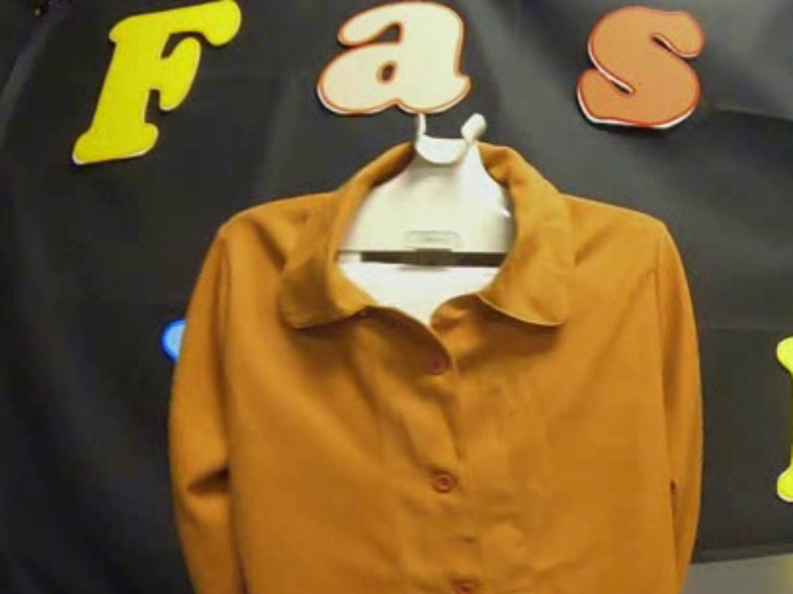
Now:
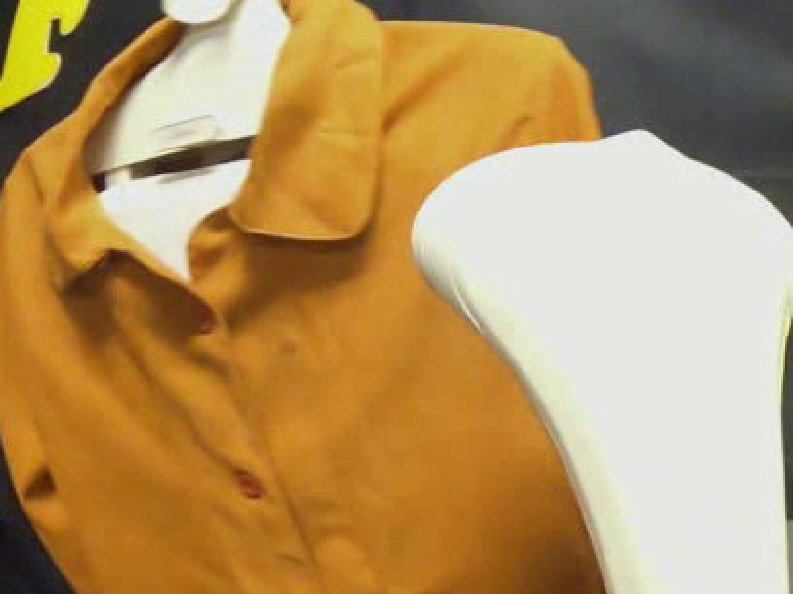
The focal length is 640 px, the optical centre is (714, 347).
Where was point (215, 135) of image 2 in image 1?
[456, 246]
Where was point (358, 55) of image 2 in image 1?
[554, 214]
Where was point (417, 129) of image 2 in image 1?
[593, 266]
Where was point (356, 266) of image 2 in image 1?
[549, 345]
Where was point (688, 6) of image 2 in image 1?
[687, 191]
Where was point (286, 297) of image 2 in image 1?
[499, 358]
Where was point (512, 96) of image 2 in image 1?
[646, 255]
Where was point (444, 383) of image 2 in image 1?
[600, 419]
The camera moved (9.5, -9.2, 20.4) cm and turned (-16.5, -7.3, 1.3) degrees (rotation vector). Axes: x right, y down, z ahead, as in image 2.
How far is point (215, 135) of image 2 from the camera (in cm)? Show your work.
In image 1: (456, 246)
Lens distortion: too large to triangulate
Depth ≈ 22.4 cm
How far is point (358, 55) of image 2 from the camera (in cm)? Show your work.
In image 1: (554, 214)
Lens distortion: too large to triangulate
Depth ≈ 22.6 cm
